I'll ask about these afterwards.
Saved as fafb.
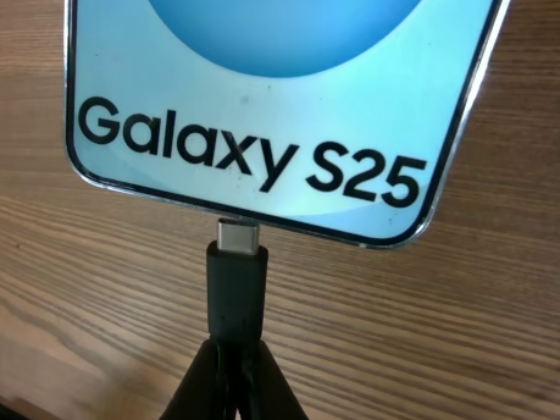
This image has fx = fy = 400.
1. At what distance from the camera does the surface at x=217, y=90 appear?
Estimated at 2.7 in.
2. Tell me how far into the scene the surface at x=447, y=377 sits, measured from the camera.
About 9.6 in from the camera.
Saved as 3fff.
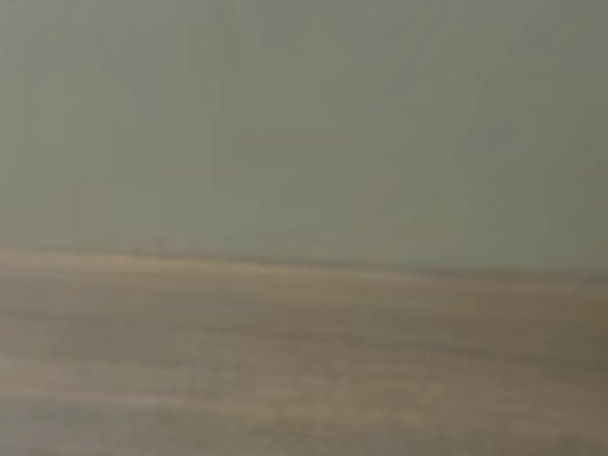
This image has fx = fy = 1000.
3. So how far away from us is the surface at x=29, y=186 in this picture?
Depth: 25.8 in.
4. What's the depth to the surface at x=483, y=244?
Maybe 25.0 in.
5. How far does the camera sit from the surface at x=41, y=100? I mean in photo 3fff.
Roughly 24.9 in from the viewpoint.
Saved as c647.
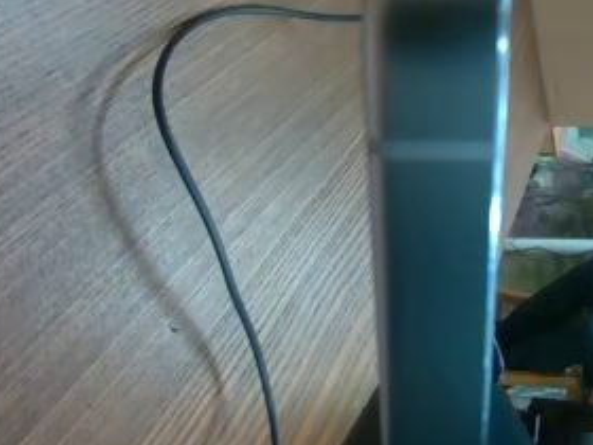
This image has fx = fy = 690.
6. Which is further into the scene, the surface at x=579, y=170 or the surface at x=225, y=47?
The surface at x=579, y=170, by depth.
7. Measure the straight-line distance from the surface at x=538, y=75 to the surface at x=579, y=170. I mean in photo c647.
roughly 60.7 in
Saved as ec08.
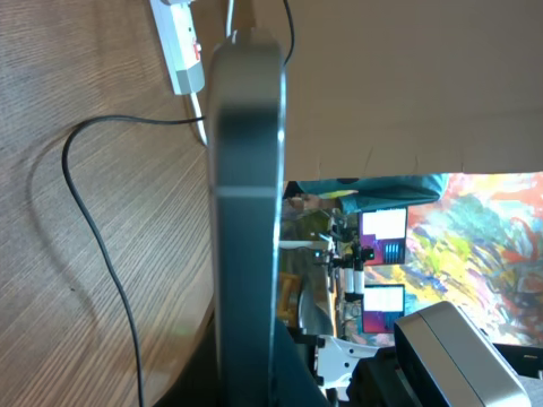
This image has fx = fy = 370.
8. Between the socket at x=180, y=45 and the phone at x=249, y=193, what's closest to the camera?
The nearer one is the phone.
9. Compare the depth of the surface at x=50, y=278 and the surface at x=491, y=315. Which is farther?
That would be the surface at x=491, y=315.
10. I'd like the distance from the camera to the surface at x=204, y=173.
That's 20.9 in.
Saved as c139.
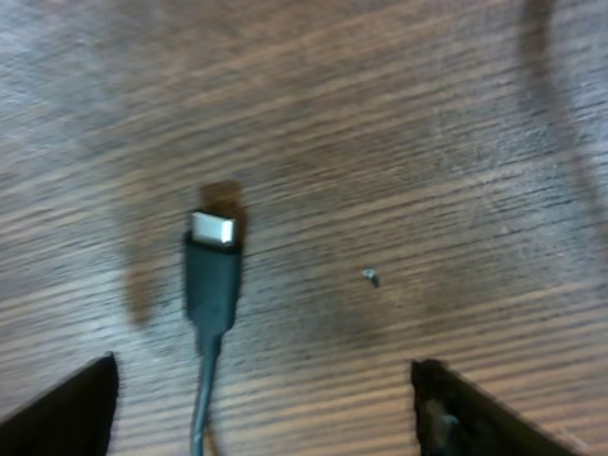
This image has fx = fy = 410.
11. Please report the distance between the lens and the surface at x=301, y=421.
4.9 in, roughly.
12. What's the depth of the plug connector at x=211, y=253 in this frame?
It's 3.3 in away.
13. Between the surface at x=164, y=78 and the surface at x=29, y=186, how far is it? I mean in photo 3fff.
Best guess: 4.7 in.
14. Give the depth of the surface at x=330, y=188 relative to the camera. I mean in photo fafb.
The surface at x=330, y=188 sits about 2.8 in away.
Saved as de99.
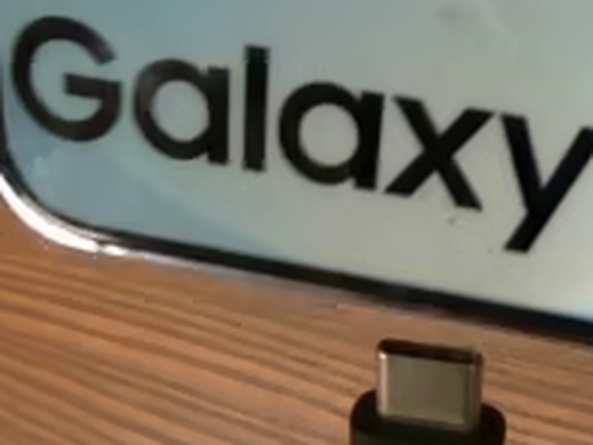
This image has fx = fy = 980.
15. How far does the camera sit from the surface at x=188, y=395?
Maybe 12.9 in.
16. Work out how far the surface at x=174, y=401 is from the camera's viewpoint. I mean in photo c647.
Around 13.0 in.
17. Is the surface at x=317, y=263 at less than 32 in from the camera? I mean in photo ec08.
Nope
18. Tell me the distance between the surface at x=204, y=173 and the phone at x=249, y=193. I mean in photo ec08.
~19.5 in
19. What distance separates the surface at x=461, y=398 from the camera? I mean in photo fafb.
Its depth is about 9.6 in.
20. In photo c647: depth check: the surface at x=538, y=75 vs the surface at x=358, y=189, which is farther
The surface at x=538, y=75 is farther.
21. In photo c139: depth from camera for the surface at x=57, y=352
Its depth is about 4.0 in.
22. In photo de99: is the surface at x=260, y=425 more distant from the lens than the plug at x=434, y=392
Yep
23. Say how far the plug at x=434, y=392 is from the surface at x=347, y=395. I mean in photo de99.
8.5 in
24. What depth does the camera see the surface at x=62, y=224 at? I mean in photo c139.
Depth: 3.2 in.
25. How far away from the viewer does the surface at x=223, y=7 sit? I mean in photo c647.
Looks like 13.5 in.
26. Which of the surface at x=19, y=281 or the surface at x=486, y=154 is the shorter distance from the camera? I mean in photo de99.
The nearer one is the surface at x=486, y=154.
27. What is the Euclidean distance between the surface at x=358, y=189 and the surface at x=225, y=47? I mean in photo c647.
6.0 in
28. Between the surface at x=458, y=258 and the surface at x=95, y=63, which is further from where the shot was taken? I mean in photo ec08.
Farther: the surface at x=458, y=258
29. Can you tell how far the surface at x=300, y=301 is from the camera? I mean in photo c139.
Roughly 3.8 in.
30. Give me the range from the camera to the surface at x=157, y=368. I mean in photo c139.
Approximately 4.2 in.
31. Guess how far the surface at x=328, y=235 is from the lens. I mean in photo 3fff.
Looks like 25.3 in.
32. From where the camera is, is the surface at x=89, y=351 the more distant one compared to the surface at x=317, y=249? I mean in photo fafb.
Yep
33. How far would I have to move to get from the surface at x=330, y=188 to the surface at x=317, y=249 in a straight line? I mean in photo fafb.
The distance is about 7.7 in.
